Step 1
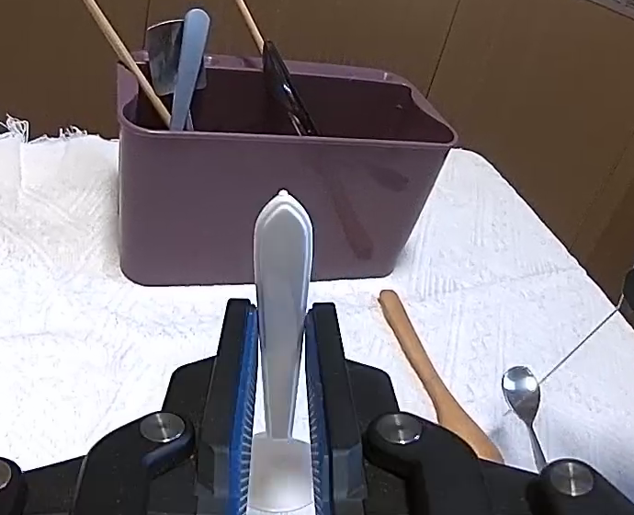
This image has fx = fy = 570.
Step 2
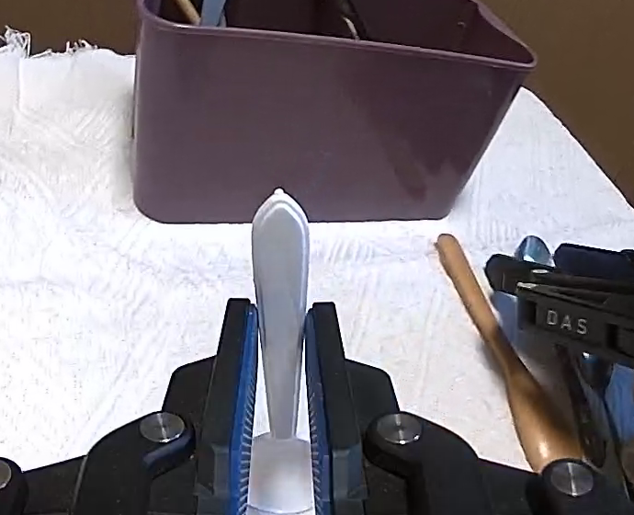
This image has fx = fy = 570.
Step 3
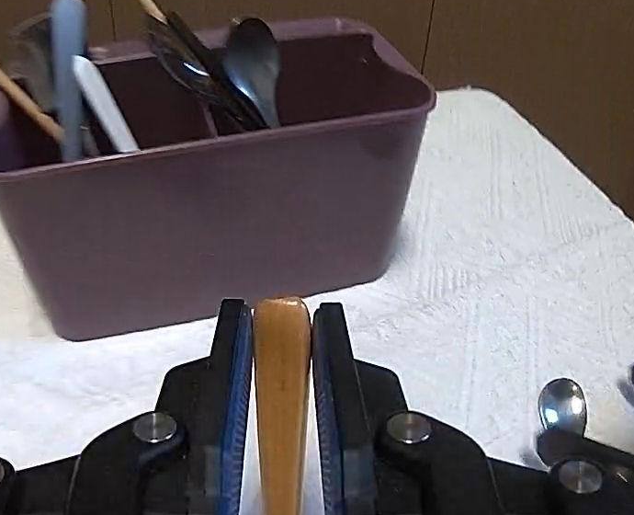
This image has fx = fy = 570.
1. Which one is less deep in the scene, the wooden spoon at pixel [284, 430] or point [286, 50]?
The wooden spoon at pixel [284, 430] is nearer the lens.
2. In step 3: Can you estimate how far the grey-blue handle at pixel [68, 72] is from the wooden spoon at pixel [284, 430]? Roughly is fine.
Looks like 18 centimeters.
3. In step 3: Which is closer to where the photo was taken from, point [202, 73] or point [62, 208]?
Point [62, 208] is the nearer one.
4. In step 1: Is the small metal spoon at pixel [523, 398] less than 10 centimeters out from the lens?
nope
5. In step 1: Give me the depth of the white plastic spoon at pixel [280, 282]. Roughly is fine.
It's roughly 11 centimeters from the lens.
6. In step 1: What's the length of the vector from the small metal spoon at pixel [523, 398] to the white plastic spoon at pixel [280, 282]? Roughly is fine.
Close to 26 centimeters.
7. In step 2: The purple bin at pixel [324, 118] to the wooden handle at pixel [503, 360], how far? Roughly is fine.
Around 14 centimeters.
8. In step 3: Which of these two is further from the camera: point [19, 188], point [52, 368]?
Point [52, 368], it's more distant.
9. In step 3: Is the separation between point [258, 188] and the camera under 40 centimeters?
yep
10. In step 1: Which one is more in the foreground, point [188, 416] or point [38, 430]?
Point [188, 416] is closer to the camera.
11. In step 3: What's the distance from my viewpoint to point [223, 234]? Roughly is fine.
Somewhere near 23 centimeters.
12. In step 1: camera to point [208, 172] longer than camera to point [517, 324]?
nope
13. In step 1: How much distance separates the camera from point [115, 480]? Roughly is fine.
Roughly 7 centimeters from the viewpoint.
